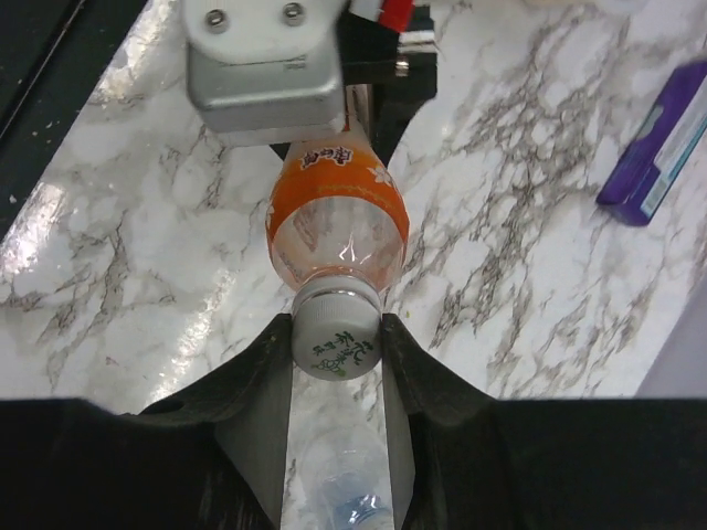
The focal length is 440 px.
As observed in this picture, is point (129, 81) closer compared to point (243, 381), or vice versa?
point (243, 381)

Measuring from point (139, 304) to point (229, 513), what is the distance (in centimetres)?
32.7

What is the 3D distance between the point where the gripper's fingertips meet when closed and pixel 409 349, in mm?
46

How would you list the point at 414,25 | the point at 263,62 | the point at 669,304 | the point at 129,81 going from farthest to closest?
1. the point at 669,304
2. the point at 129,81
3. the point at 414,25
4. the point at 263,62

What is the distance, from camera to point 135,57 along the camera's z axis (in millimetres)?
327

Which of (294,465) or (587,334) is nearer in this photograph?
(294,465)

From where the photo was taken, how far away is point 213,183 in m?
0.362

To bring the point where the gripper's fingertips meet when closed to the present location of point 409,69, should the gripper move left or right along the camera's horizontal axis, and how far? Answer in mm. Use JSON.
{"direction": "right", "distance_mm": 26}

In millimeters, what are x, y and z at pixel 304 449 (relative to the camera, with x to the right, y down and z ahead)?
(-52, 184, 435)

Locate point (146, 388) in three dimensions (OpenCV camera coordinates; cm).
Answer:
(-18.2, 10.5, 37.4)

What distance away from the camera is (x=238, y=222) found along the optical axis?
1.227 feet

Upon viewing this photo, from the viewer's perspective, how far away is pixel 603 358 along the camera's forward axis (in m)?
0.551

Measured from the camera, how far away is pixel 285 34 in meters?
0.111

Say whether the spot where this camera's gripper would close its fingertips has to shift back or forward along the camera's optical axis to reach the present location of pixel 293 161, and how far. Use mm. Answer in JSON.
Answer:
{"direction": "forward", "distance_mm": 29}

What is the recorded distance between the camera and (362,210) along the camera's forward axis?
0.525 feet

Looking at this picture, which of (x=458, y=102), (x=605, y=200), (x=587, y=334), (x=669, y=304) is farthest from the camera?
(x=669, y=304)

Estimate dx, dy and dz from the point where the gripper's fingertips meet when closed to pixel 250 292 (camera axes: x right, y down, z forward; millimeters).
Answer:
(-89, 2, 239)

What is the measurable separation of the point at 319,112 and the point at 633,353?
607 millimetres

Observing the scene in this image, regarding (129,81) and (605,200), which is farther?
(605,200)

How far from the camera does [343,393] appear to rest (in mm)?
437

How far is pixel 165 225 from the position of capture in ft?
1.166

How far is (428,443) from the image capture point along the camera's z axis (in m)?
0.058

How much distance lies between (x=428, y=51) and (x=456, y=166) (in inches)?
10.95

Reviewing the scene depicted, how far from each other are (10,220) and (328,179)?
29.6cm

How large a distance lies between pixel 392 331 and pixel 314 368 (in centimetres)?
3.5

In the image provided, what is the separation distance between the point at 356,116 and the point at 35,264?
0.946 feet

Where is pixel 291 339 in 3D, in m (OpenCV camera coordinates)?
(-0.021, 0.023, 0.138)
